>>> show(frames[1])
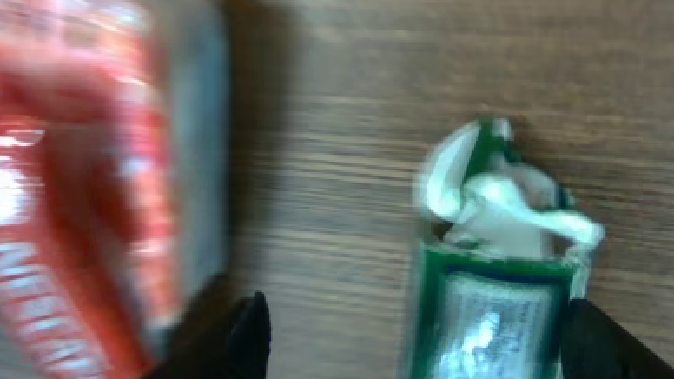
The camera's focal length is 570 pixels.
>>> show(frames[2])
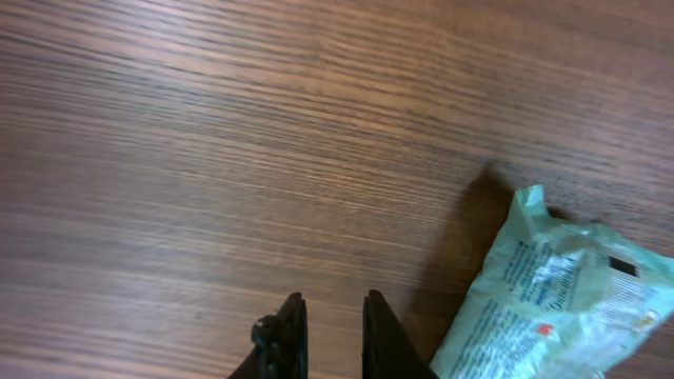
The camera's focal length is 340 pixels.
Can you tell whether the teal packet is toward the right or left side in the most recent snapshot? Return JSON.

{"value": "right"}

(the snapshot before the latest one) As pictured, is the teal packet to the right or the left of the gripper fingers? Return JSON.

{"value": "right"}

